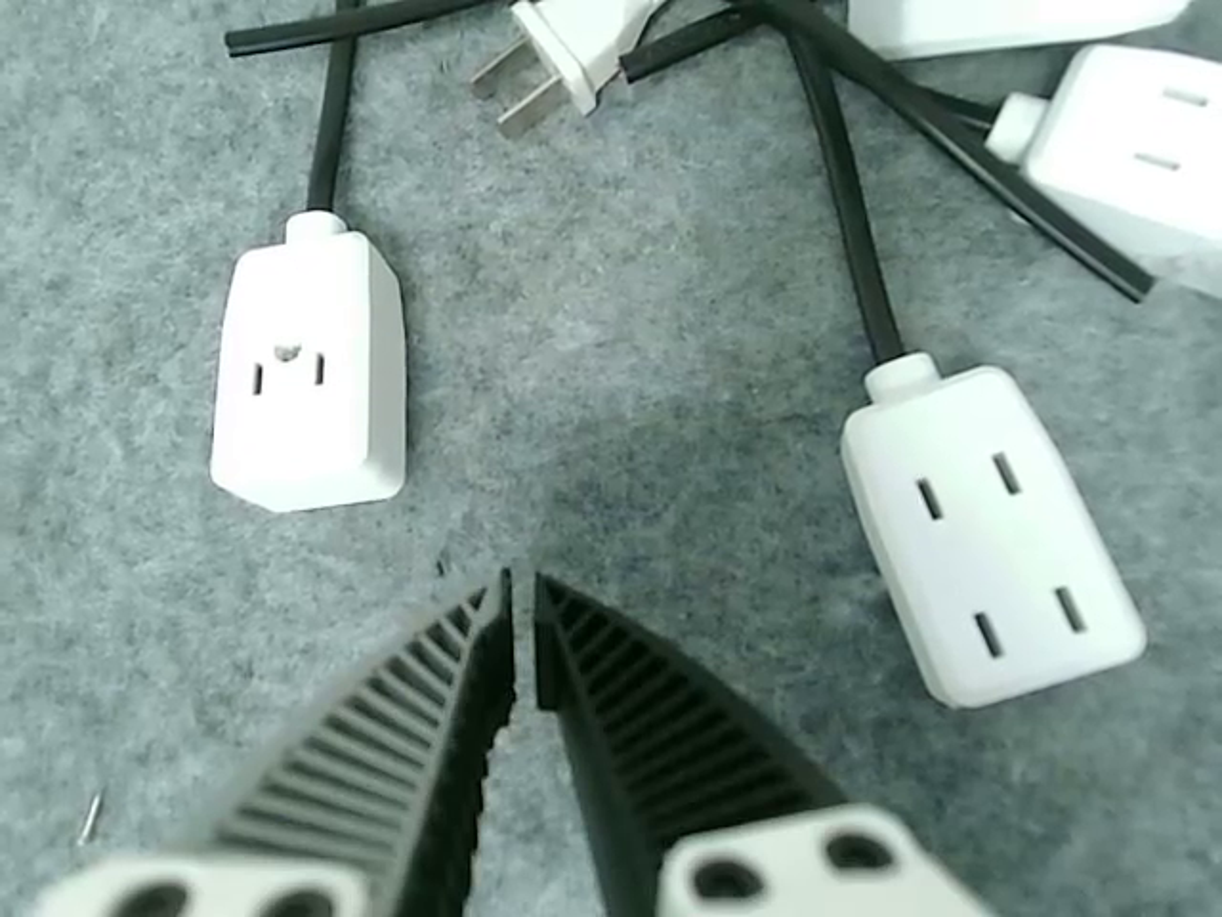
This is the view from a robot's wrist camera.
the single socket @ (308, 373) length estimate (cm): 6
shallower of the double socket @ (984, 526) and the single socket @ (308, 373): double socket
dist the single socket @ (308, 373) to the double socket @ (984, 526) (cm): 11
